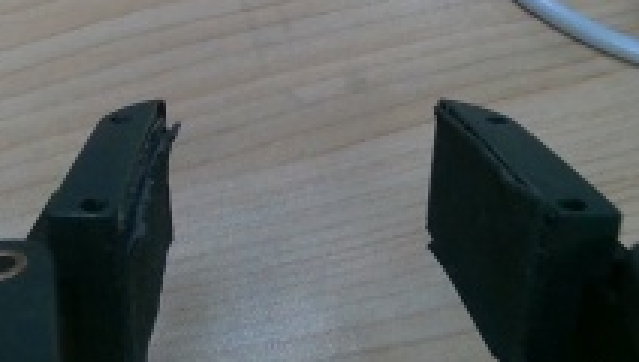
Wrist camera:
Of the spot at pixel (562, 40) and the spot at pixel (34, 110), the one farther from the camera is the spot at pixel (562, 40).
A string stretched from the spot at pixel (34, 110) to the spot at pixel (384, 200) would measure 85 mm.
The spot at pixel (34, 76) lies at a distance from the spot at pixel (562, 40) of about 135 mm.
The depth of the spot at pixel (40, 146) is 145 mm.
From the camera, the spot at pixel (417, 16) is more distant than the spot at pixel (233, 167) by 26 mm.
A string stretched from the spot at pixel (417, 16) to the spot at pixel (40, 146) would measure 102 mm.
